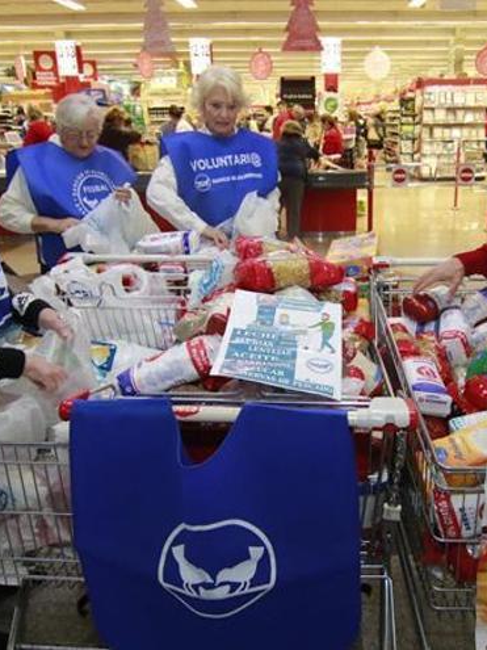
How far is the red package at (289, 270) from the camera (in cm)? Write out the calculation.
Edges: (233, 275), (345, 270)
Real size ≈ 28.7 cm
Size in the image = √((345 − 233)² + (275 − 270)²) = 112 px
Focal length ≈ 630 px
Distance = focal length × real size ÷ size in the image = 630 × 28.7 ÷ 112 = 161.4 cm
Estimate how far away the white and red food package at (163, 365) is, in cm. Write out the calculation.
Edges: (114, 385), (221, 342)
Real size ≈ 23.2 cm
Size in the image = √((221 − 114)² + (385 − 342)²) = 115 px
Distance = focal length × real size ÷ size in the image = 630 × 23.2 ÷ 115 = 127.1 cm
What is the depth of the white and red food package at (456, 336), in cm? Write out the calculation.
Edges: (454, 306), (455, 367)
Real size ≈ 16.3 cm
Size in the image = √((455 − 454)² + (367 − 306)²) = 61 px
Distance = focal length × real size ÷ size in the image = 630 × 16.3 ÷ 61 = 168.3 cm
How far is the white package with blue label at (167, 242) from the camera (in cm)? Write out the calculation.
Edges: (136, 243), (200, 242)
Real size ≈ 23.4 cm
Size in the image = √((200 − 136)² + (243 − 242)²) = 64 px
Distance = focal length × real size ÷ size in the image = 630 × 23.4 ÷ 64 = 230.3 cm
